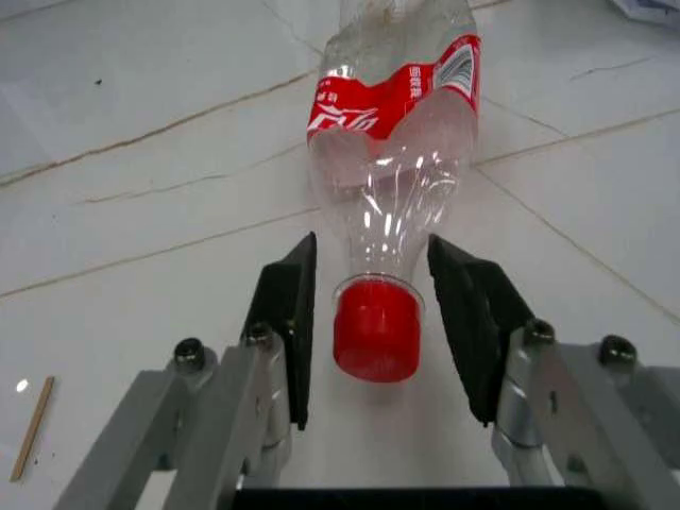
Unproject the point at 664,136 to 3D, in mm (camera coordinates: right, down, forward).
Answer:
(155, -42, 160)

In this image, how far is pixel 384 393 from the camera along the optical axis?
0.131m

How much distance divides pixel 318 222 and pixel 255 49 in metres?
0.167

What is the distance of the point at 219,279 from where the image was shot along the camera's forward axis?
0.174 metres

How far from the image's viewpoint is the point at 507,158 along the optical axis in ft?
0.568

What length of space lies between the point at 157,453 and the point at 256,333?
0.094 feet

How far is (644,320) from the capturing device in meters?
0.124

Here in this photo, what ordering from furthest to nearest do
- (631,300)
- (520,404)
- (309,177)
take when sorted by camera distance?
(309,177) > (631,300) > (520,404)

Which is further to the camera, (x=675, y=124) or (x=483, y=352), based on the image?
(x=675, y=124)

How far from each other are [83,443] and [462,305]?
16.1 centimetres

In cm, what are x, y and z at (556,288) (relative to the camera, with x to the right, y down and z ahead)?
(8.8, 1.0, 13.6)

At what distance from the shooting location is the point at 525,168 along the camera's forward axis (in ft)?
0.550

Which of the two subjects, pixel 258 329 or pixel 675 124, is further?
pixel 675 124

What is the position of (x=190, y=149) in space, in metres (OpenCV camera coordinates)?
(-0.100, -0.055, 0.235)

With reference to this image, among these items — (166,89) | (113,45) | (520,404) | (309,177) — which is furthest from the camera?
(113,45)

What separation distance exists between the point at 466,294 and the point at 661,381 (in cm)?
4.4

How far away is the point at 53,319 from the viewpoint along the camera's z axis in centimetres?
18.5

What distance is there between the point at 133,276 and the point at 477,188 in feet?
0.608

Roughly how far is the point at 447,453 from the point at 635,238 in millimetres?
104

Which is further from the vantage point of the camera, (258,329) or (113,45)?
(113,45)

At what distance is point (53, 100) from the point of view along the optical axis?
1.048 feet

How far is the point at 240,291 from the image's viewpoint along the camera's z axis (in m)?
0.168

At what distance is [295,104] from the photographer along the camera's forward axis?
23.4 cm
